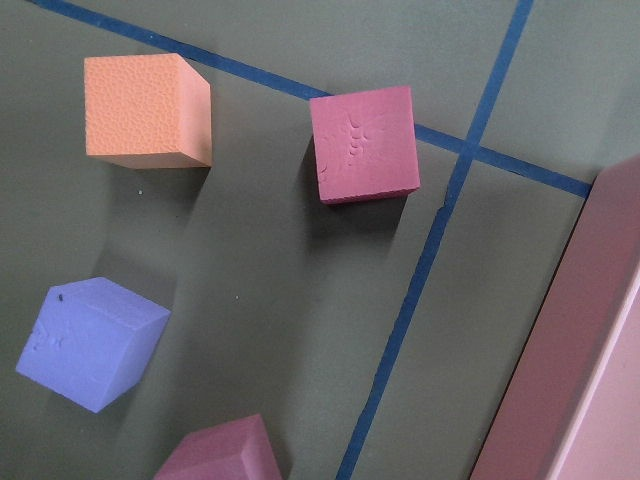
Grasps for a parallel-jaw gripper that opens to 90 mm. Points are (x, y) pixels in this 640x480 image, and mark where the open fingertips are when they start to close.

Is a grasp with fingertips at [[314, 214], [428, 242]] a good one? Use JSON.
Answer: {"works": false, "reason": "slips"}

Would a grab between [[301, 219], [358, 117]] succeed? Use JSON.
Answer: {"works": false, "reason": "finger_hits_object"}

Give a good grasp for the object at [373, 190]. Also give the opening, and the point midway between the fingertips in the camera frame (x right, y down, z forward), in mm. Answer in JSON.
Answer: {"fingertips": [[302, 159], [426, 144]], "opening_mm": 82, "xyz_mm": [28, -57, 303]}

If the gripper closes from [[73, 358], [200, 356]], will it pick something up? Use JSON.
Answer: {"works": false, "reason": "finger_hits_object"}

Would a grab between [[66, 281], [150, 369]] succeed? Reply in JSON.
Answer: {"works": true}

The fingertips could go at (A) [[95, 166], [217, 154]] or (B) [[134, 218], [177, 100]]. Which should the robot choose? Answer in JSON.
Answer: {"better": "A", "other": "finger_hits_object"}

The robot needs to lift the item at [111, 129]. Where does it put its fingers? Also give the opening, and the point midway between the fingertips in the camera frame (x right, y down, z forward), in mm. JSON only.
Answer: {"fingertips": [[149, 182], [153, 53]], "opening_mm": 87, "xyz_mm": [-114, -81, 311]}

